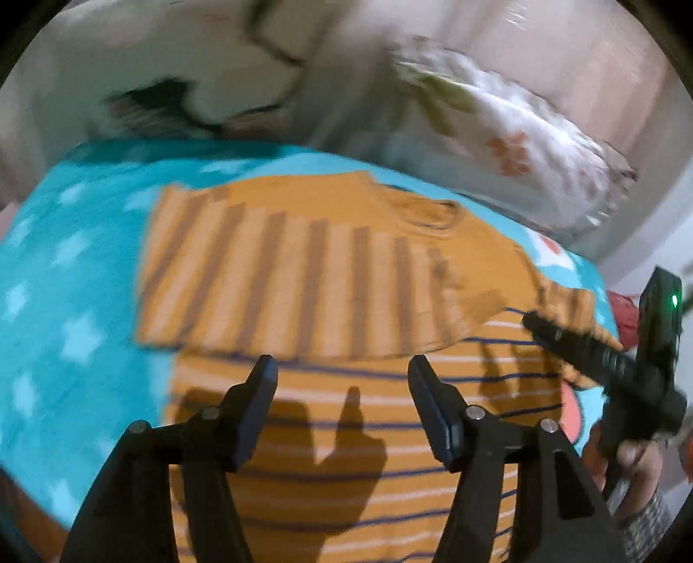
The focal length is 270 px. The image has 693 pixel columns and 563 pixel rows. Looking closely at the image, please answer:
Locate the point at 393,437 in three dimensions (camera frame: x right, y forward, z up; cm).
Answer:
(3.9, 18.0, -11.4)

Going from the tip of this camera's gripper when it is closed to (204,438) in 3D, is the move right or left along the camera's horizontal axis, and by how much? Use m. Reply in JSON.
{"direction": "left", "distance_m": 0.040}

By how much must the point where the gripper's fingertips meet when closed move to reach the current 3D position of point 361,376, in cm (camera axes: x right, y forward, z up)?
(1.5, 6.7, -3.3)

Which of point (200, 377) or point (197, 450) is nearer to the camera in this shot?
point (197, 450)

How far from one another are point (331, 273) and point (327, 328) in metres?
0.047

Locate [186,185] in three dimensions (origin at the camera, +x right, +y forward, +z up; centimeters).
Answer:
(-18.0, 25.0, 12.0)

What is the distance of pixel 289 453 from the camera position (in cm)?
15.7

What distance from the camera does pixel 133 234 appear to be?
0.207 metres

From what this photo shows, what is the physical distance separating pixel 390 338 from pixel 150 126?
0.378 metres

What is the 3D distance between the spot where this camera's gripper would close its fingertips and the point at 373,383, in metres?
0.081

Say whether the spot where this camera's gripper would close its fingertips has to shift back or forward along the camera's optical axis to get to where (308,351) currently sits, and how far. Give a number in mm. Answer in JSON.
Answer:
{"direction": "forward", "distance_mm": 58}

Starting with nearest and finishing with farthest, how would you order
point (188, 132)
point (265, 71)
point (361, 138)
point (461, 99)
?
point (265, 71) → point (461, 99) → point (188, 132) → point (361, 138)

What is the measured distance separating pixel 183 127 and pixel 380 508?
443mm

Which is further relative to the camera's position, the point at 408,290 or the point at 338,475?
the point at 408,290

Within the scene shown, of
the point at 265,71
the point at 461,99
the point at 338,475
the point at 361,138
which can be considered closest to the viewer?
the point at 338,475

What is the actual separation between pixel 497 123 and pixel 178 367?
416 mm

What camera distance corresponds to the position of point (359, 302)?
0.692ft

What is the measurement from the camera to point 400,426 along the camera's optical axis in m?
0.185

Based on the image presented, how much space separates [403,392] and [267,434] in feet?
0.363

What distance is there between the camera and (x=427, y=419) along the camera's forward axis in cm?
8.6

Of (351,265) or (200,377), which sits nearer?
(200,377)

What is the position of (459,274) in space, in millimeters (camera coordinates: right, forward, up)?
(129, 275, 17)

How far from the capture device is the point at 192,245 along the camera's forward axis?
0.199 meters

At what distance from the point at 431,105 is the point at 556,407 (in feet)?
1.315

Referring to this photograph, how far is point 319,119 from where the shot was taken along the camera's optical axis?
335mm

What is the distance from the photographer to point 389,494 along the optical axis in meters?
0.155

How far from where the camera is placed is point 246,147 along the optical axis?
0.973 feet
